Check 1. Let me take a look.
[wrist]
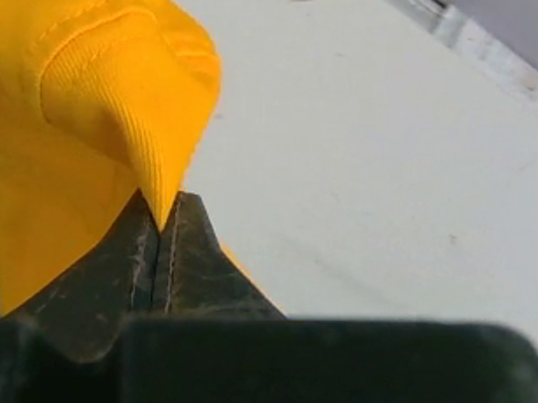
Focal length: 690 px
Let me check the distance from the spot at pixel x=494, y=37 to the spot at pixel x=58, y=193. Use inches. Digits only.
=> 25.3
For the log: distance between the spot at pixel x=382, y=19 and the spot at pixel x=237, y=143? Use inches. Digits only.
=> 8.0
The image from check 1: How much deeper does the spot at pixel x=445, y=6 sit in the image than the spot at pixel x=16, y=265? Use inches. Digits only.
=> 21.0
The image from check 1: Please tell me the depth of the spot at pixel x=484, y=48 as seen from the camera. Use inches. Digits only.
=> 28.3
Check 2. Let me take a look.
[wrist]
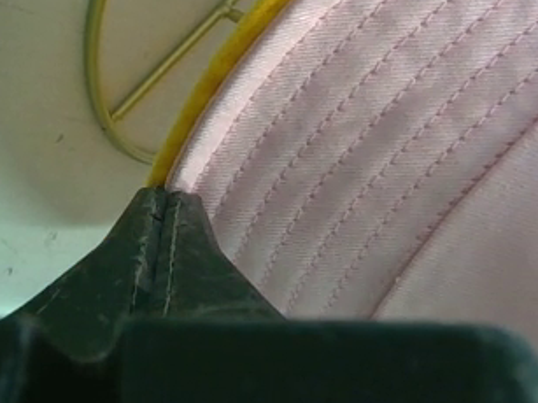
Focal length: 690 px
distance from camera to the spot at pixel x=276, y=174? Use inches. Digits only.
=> 5.8
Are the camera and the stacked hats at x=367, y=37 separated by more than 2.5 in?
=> Yes.
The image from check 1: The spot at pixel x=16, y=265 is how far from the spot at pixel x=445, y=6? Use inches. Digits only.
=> 24.7
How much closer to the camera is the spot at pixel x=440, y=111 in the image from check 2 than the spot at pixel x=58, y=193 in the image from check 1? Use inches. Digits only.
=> 1.0
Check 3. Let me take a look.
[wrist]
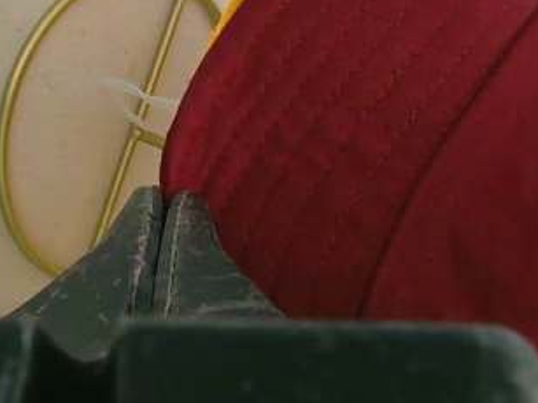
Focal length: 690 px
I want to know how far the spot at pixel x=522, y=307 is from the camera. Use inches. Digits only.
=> 5.7
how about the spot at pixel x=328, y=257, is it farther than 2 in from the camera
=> Yes.
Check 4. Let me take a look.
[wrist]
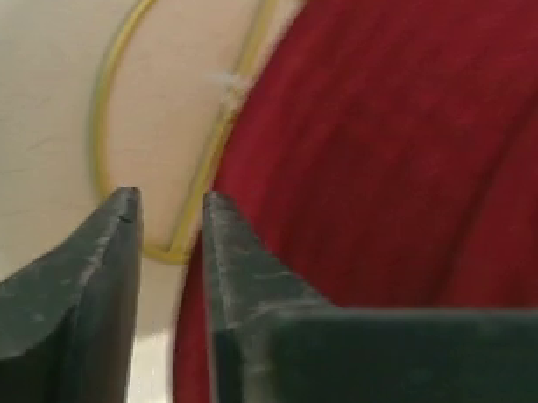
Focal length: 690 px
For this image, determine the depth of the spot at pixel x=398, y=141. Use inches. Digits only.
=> 6.2
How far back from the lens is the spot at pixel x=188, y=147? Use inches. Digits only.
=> 11.8
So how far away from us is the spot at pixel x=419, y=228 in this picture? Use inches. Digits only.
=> 6.2
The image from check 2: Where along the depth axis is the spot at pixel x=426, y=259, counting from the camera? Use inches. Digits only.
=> 6.2
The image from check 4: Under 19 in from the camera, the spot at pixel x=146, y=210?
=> Yes.
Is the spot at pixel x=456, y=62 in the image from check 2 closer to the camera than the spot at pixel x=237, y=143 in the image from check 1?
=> Yes.
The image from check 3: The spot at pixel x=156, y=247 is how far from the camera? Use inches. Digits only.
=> 4.3
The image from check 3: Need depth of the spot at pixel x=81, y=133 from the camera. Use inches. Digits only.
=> 10.8
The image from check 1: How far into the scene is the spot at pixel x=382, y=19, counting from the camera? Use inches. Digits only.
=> 26.1
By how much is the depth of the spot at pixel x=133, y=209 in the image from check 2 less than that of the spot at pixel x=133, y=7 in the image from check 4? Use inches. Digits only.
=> 4.8
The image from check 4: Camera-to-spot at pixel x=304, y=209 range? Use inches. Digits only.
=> 6.5
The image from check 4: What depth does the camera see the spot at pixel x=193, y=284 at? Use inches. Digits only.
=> 7.3
